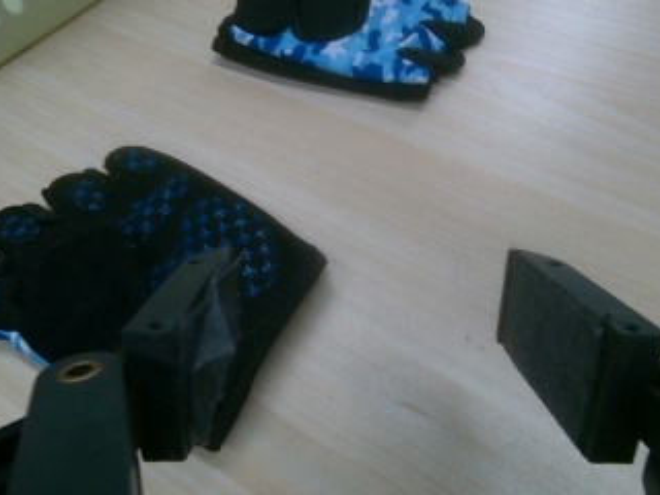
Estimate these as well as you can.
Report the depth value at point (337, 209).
Close to 0.171 metres.
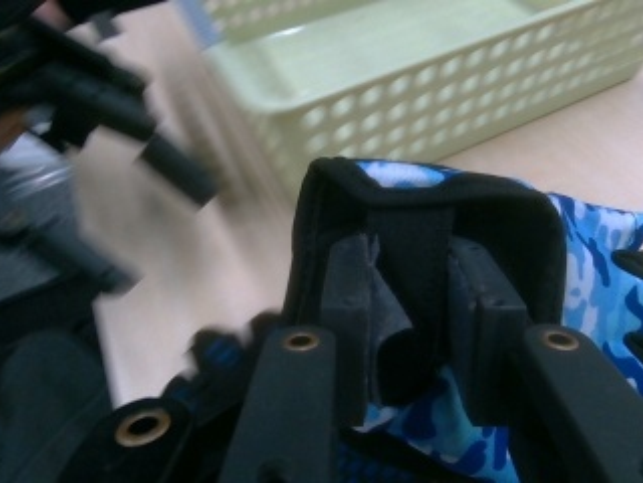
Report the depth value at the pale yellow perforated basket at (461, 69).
Close to 0.212 metres.
